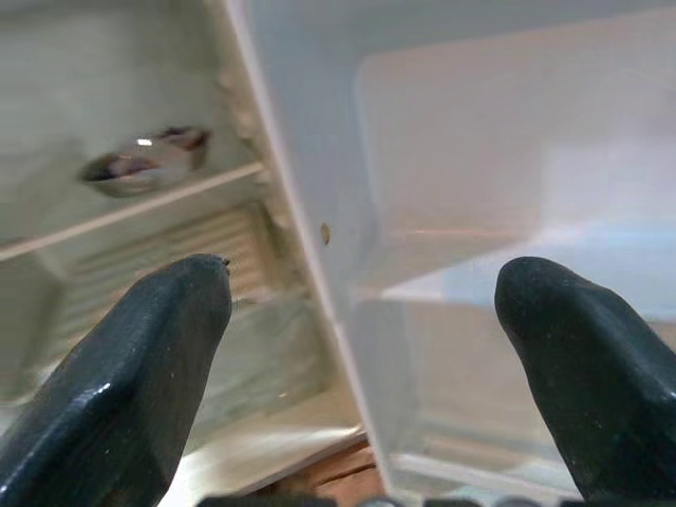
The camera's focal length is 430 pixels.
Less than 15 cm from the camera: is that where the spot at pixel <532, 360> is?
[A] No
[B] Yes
[B] Yes
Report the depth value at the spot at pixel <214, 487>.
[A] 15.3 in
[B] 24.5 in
[B] 24.5 in
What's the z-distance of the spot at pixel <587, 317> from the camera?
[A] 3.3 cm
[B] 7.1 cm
[B] 7.1 cm
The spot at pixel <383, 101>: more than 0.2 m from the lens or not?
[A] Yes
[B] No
[A] Yes
